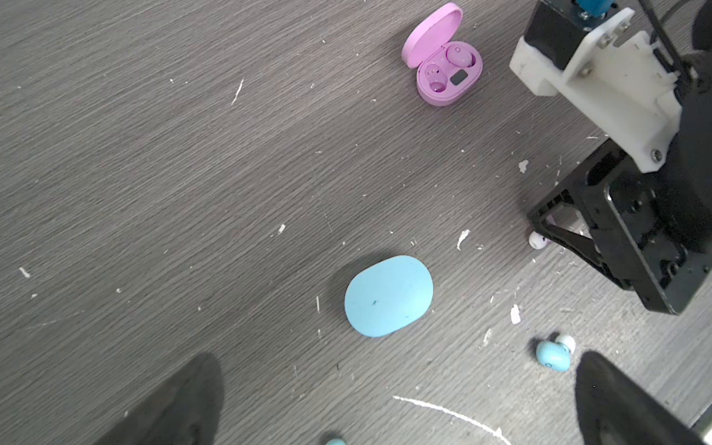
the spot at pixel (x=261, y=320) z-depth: 26.9 centimetres
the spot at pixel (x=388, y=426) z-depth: 25.2 centimetres
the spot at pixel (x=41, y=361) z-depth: 27.3 centimetres
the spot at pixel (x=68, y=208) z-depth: 29.4 centimetres
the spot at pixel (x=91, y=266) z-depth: 28.4 centimetres
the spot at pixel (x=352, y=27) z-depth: 31.4 centimetres
